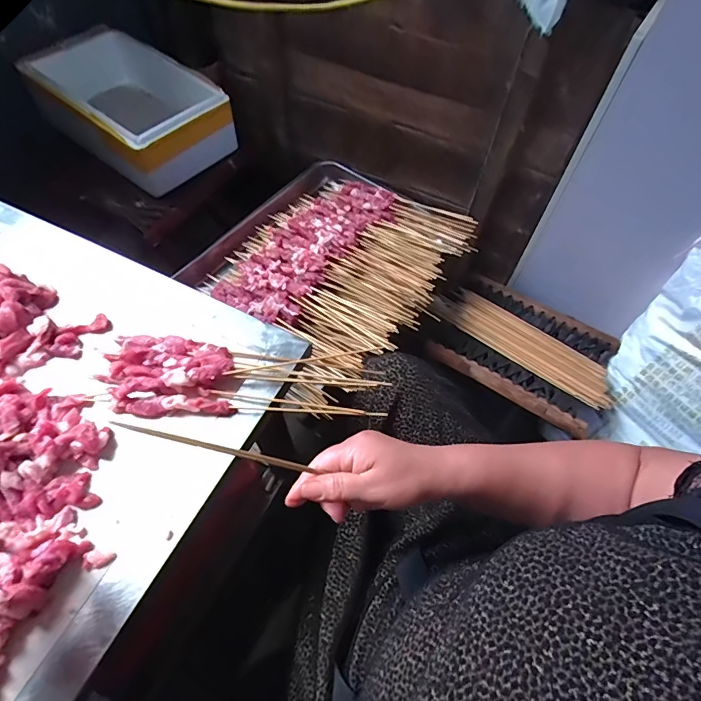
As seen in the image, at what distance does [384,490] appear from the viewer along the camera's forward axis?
34.0 cm

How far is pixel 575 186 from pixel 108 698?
1097mm

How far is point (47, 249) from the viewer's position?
1.741 feet

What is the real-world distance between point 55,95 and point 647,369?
1168 mm

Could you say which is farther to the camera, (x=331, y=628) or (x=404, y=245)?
(x=404, y=245)

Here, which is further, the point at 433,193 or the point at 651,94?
the point at 433,193

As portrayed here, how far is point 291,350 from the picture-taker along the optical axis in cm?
46.6

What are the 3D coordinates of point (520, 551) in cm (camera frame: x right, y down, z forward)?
(11.5, 13.6, 28.1)

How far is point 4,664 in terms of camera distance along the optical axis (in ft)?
1.07

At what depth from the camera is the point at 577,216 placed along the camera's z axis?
2.324ft

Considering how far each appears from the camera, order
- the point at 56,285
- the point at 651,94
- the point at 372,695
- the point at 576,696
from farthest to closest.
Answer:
the point at 56,285
the point at 651,94
the point at 372,695
the point at 576,696

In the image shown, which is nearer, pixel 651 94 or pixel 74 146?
pixel 651 94

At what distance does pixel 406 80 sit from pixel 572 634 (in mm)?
873

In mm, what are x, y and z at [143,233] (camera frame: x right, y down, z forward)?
(-388, -220, 840)

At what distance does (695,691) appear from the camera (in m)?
0.18

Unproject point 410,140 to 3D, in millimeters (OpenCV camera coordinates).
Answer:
(124, -418, 867)

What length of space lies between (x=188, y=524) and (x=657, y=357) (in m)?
0.75

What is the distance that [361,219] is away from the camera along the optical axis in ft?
2.55

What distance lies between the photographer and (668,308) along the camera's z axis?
2.273 feet

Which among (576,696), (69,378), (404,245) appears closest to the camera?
(576,696)

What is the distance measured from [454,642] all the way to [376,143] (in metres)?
0.90

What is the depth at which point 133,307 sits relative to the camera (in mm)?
499

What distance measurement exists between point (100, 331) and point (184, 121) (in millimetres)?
560
